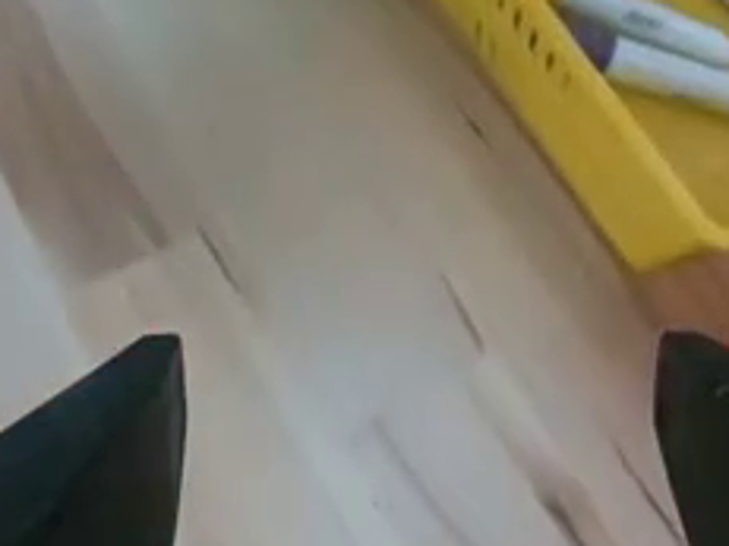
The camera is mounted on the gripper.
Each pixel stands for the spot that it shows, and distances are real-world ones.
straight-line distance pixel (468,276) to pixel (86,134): 4.2 inches
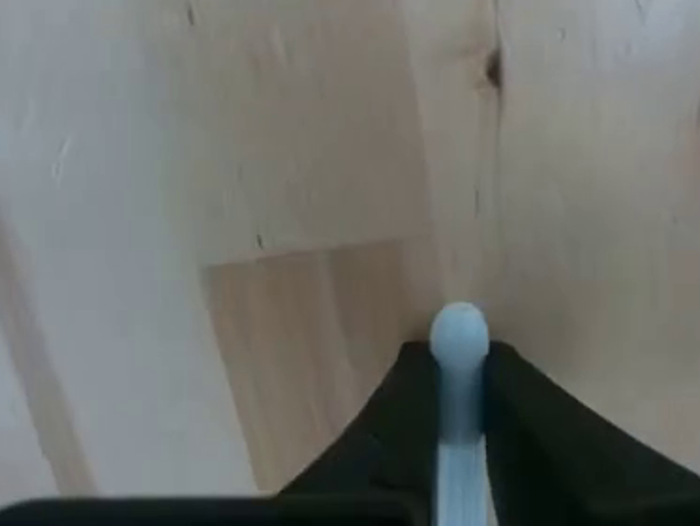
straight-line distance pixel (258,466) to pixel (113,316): 1.4 inches
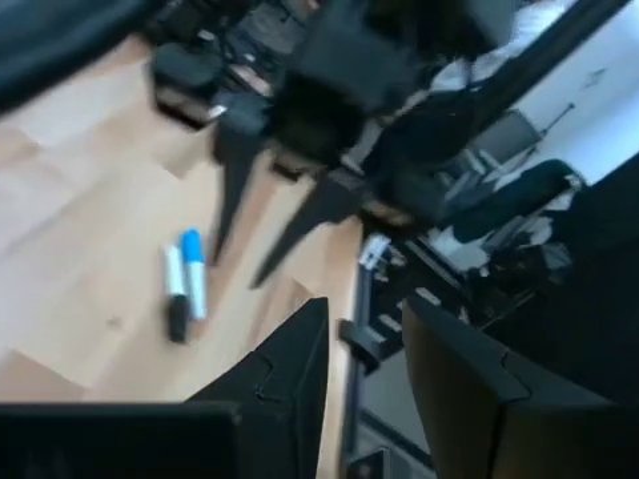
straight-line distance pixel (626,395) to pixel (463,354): 87.0 inches
